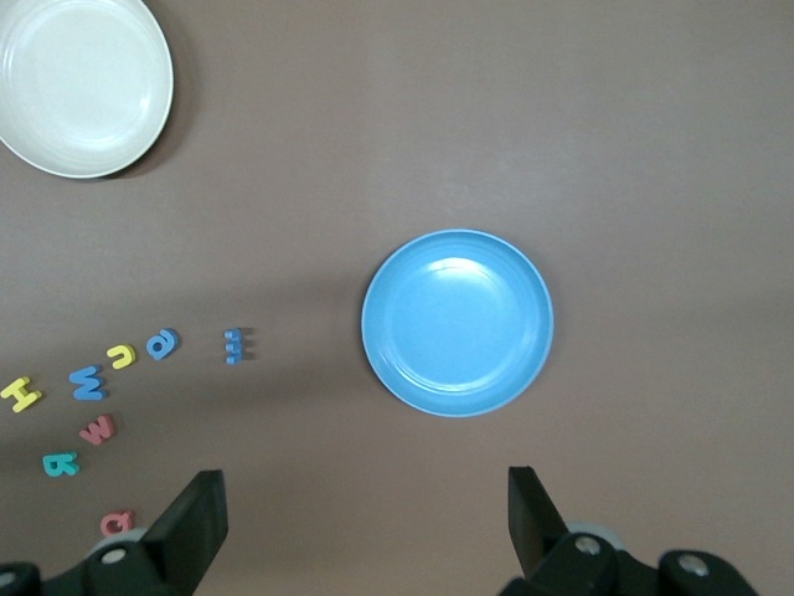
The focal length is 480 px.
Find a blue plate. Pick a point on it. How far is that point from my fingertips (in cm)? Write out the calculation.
Where the fingertips would meet: at (368, 475), depth ≈ 16.4 cm
Blue plate: at (459, 316), depth ≈ 51.5 cm
Ahead = object depth − fingertip depth = 51.5 − 16.4 = 35.1 cm
Right of the fingertips ≈ 7.5 cm
Down from the fingertips ≈ -4.3 cm
Distance = √(ahead² + right² + down²) = √(35.1² + 7.5² + (-4.3)²) = 36.1 cm
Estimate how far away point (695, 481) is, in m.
0.538
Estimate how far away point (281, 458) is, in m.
0.543
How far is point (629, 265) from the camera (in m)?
0.508
